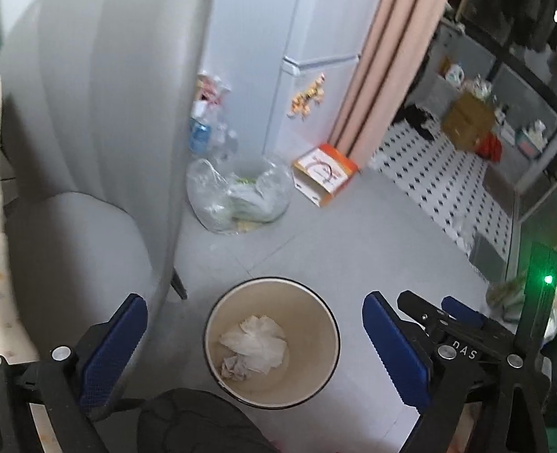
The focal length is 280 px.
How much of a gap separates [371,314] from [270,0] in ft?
2.779

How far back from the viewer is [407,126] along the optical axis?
6.190ft

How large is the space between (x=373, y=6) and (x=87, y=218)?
1128 millimetres

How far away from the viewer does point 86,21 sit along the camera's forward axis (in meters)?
0.266

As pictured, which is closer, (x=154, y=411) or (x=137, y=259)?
(x=154, y=411)

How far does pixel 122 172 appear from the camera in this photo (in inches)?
16.23

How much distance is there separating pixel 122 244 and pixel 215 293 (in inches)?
18.88

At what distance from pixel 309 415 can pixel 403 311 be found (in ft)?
2.402

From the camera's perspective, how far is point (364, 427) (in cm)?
72.9

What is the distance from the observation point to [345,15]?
672 mm

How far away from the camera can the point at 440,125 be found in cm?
212.4

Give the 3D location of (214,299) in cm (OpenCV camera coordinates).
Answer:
(-20.7, 24.3, 87.2)

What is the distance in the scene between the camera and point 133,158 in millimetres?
354

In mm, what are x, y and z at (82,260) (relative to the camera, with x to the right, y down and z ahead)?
(-355, 66, 408)

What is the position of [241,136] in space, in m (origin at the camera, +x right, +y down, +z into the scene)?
(-0.143, -0.358, 1.050)

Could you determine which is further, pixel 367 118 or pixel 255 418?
pixel 367 118

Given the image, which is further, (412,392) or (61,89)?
(61,89)

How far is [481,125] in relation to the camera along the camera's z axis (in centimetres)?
173.8

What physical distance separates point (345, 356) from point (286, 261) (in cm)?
40.8

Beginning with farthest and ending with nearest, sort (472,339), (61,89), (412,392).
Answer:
(61,89), (472,339), (412,392)

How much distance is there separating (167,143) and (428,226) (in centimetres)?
137.7

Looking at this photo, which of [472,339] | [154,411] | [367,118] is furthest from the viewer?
[367,118]

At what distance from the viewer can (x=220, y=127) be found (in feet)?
3.222
